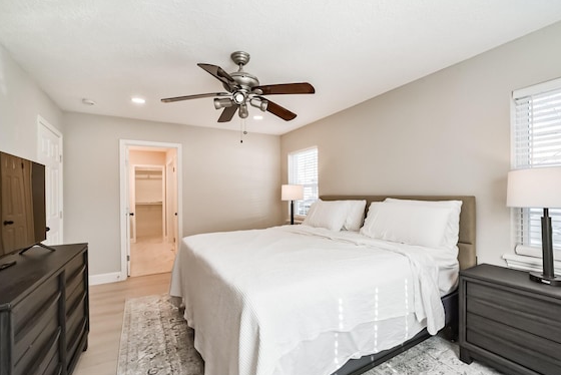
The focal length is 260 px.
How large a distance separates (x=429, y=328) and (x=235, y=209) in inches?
144

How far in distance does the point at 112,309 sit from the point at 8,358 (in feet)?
7.39

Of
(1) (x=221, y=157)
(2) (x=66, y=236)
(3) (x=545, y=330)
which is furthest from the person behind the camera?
(1) (x=221, y=157)

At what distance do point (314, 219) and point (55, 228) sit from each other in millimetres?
3383

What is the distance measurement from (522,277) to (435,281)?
21.8 inches

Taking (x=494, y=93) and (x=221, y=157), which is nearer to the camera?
(x=494, y=93)

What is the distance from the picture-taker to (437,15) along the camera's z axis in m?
1.83

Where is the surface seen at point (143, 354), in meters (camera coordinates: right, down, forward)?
(-1.12, 1.36, 2.10)

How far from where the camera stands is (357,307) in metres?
1.66

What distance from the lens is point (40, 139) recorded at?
9.06ft

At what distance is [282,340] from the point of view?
1351 mm

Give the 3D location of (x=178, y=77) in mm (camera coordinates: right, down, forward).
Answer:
(-1074, -1153, 2698)

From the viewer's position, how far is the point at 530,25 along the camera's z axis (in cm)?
200

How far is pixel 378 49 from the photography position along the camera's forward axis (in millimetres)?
2257

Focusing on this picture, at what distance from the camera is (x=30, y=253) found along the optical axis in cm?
183

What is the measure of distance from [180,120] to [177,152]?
554mm

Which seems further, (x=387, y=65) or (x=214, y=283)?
(x=387, y=65)

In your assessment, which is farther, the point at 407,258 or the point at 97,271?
the point at 97,271

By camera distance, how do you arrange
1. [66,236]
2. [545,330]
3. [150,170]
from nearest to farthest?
[545,330]
[66,236]
[150,170]

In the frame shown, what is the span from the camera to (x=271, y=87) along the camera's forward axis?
215cm

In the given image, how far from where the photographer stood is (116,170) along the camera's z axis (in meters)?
4.00

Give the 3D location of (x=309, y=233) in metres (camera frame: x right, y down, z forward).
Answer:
(0.34, 0.55, 3.17)

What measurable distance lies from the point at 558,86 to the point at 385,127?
1513 millimetres
